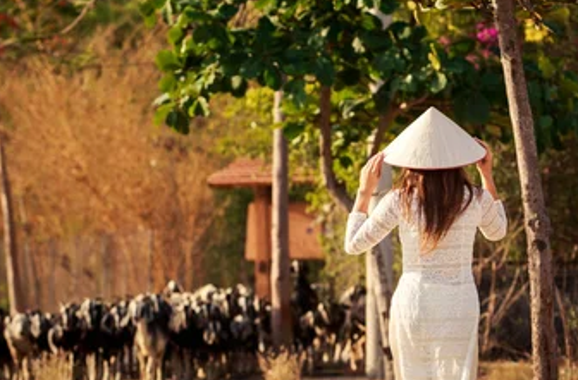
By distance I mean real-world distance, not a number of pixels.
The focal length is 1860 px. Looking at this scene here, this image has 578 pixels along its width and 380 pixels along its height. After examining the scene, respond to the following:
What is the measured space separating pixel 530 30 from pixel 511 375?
372 cm

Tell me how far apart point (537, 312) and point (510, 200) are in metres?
11.5

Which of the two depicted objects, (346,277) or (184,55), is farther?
(346,277)

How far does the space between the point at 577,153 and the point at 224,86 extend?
317 inches

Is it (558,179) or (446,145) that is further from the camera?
(558,179)

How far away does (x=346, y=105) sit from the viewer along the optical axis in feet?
56.6

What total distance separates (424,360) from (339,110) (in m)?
9.00

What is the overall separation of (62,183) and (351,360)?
54.0 ft

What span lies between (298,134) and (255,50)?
2.58 m

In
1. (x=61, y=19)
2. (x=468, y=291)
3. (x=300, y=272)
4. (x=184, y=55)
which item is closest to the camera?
(x=468, y=291)

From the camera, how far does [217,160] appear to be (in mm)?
39163

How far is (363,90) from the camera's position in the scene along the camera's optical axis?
17804 millimetres

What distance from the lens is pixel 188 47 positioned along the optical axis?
51.8 feet

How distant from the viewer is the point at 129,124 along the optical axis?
38.4 meters

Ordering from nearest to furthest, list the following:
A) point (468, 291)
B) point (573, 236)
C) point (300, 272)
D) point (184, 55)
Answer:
point (468, 291)
point (184, 55)
point (573, 236)
point (300, 272)

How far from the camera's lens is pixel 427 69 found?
15842 mm

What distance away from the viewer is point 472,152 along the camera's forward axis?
367 inches

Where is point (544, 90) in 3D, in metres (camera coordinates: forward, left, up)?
(16.29, -2.22, 0.86)

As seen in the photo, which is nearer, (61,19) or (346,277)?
(346,277)

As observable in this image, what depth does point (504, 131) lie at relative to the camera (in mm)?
18198

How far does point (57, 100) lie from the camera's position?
38746mm

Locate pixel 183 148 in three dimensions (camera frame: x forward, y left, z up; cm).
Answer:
(3890, 221, 86)

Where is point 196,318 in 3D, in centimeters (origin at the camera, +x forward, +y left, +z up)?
(2269, 112, -158)
